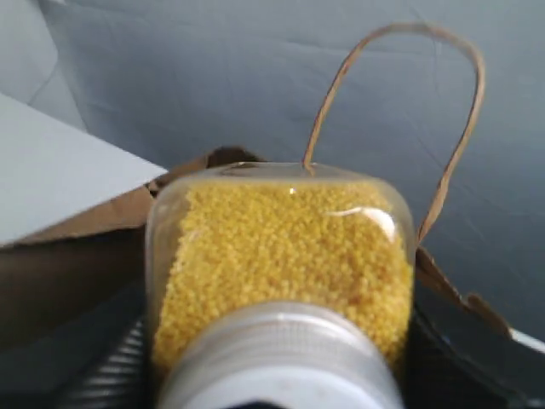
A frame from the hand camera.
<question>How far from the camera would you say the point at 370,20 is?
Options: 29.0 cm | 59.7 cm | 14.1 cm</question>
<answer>59.7 cm</answer>
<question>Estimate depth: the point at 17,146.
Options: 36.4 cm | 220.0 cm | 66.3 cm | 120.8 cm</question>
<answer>66.3 cm</answer>
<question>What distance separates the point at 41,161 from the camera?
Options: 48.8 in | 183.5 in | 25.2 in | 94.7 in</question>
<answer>25.2 in</answer>
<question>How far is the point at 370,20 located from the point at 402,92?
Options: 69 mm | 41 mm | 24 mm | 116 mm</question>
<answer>116 mm</answer>
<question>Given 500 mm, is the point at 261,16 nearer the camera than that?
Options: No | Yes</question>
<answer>No</answer>
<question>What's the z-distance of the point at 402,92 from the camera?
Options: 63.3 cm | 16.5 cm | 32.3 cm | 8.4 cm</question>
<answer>63.3 cm</answer>
